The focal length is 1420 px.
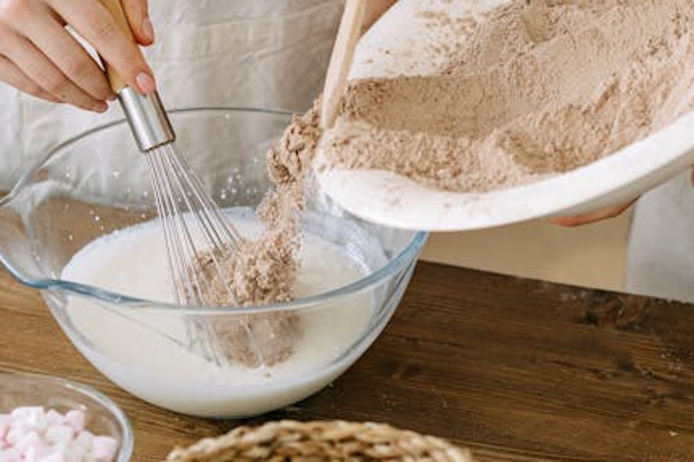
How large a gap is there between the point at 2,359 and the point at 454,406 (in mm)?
362

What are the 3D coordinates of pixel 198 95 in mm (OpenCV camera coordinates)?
(-151, -139, 1483)

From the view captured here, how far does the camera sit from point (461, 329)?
3.92ft

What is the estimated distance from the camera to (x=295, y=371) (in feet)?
3.48

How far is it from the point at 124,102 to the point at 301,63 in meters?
0.42

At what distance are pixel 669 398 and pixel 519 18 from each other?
0.34 meters

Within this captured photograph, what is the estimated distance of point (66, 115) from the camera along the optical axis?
148cm

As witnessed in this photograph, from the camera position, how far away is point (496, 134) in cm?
103

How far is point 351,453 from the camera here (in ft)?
2.78

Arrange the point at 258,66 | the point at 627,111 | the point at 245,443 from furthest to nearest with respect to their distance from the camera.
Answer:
the point at 258,66 > the point at 627,111 > the point at 245,443

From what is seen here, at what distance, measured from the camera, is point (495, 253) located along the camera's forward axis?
280 centimetres

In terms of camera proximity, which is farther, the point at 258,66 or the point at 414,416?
the point at 258,66

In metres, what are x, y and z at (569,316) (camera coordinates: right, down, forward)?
(0.19, 0.07, 1.21)

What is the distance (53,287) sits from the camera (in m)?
1.01

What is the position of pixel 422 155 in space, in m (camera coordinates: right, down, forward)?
(0.05, -0.05, 1.03)

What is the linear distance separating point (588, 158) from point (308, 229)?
31 centimetres

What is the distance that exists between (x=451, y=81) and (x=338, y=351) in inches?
9.2

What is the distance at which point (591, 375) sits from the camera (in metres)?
1.14

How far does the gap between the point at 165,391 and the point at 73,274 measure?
0.18 m

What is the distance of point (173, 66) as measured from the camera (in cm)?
147

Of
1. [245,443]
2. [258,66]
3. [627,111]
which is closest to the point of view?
[245,443]

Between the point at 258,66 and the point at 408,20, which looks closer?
the point at 408,20
